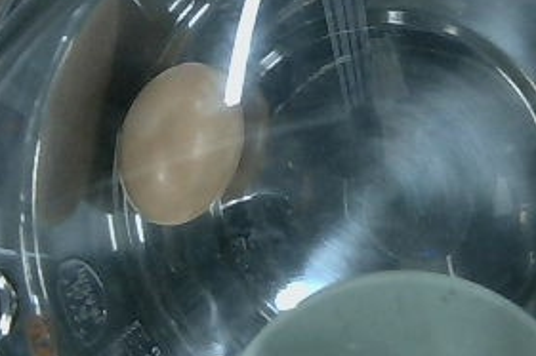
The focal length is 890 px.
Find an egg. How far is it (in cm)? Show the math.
Position in the image: (182, 134)
Edges: (119, 143), (243, 143)
Apparent size = 243 - 119 = 124 px
Actual size ~ 3.6 cm
Depth = focal length * actual size / apparent size = 890 * 3.6 / 124 = 25.8 cm
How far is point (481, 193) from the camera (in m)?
0.279
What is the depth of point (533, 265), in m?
0.282
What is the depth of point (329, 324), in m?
0.161
